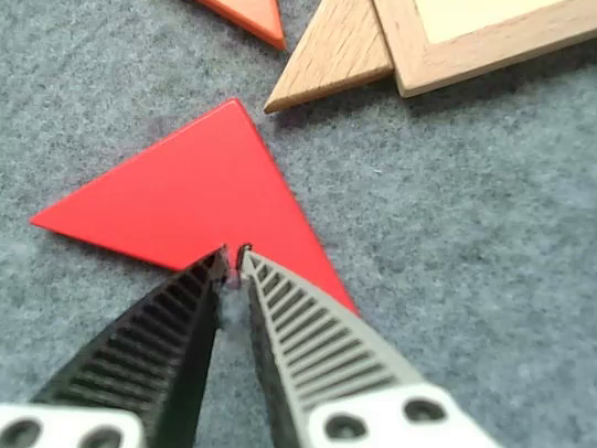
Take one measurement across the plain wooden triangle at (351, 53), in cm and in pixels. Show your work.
True span ≈ 2.4 cm
Opposite edges: (306, 29), (390, 74)
Span in the image = √((390 − 306)² + (74 − 29)²) = 95 px
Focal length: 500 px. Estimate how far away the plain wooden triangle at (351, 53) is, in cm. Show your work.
Distance = focal length × true span / span in the image = 500 × 2.4 / 95 = 12.6 cm
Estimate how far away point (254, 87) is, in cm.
13.9
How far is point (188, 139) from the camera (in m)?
0.132
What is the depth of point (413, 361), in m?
0.127
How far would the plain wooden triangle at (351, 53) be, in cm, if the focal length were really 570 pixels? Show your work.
Distance = focal length × true span / span in the image = 570 × 2.4 / 95 = 14.4 cm
